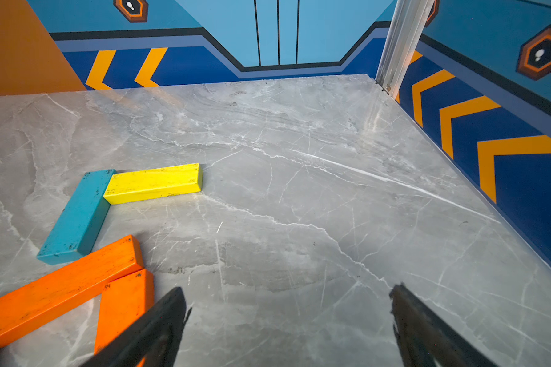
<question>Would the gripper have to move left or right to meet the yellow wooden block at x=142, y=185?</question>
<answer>Left</answer>
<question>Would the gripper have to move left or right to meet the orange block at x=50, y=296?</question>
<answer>Left</answer>
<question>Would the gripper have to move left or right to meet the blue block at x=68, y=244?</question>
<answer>Left</answer>
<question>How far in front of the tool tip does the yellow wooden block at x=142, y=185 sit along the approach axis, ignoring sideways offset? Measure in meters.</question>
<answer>About 0.126 meters</answer>
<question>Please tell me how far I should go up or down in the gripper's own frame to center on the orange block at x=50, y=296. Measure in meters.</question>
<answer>Down by 0.049 meters</answer>
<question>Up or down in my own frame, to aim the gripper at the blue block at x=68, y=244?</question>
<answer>Down</answer>
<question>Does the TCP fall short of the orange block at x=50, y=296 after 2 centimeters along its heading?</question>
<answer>Yes</answer>
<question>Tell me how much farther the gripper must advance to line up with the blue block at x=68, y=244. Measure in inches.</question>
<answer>About 2.7 inches</answer>
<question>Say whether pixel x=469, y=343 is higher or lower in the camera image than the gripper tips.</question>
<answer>Lower</answer>
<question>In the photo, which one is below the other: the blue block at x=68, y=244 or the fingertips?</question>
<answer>The fingertips</answer>
